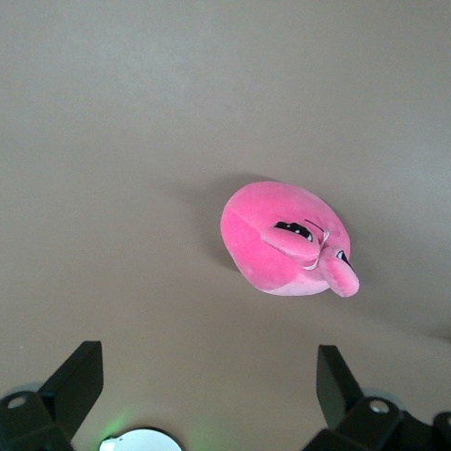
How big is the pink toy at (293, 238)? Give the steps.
True span ≈ 17.2 cm
Edges: (222, 237), (348, 239)
Apparent span = √((348 - 222)² + (239 - 237)²) = 126 px
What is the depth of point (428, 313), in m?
0.607
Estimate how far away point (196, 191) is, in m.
0.568
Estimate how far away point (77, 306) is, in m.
0.625
